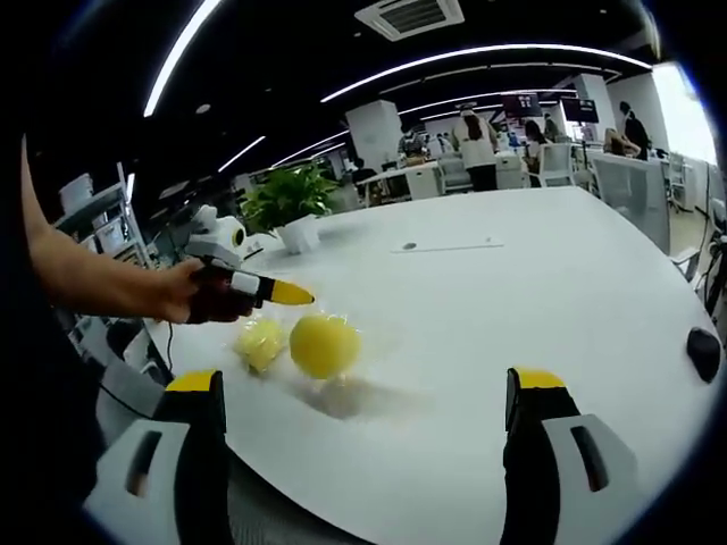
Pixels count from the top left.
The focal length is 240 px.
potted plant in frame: Yes.
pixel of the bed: No bed visible.
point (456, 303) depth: 370 millimetres.
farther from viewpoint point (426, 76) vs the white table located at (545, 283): Point (426, 76).
